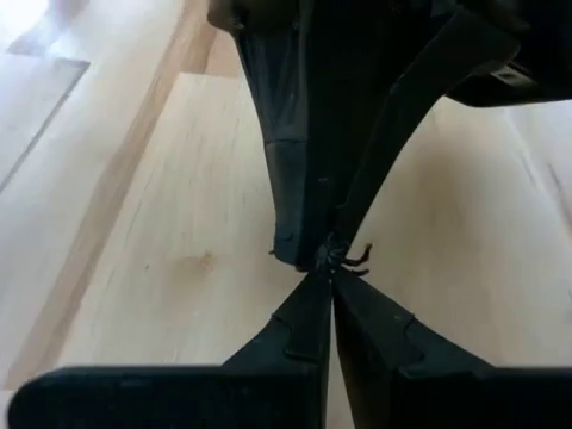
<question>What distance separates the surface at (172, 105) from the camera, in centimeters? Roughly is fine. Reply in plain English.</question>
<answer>The z-distance from the camera to the surface at (172, 105) is 18 centimeters.</answer>
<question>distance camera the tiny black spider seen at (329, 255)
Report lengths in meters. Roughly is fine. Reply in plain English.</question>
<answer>The range from the camera to the tiny black spider seen at (329, 255) is 0.11 meters.</answer>
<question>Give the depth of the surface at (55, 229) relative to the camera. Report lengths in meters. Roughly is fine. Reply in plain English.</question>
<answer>In this image, the depth of the surface at (55, 229) is roughly 0.13 meters.</answer>
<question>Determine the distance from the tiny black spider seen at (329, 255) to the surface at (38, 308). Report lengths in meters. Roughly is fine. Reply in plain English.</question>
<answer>The actual distance between the tiny black spider seen at (329, 255) and the surface at (38, 308) is close to 0.09 meters.</answer>
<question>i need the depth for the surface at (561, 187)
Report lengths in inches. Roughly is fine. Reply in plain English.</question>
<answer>The surface at (561, 187) lies at roughly 7 inches from the camera.</answer>
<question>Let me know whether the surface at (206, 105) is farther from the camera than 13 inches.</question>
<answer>No.</answer>
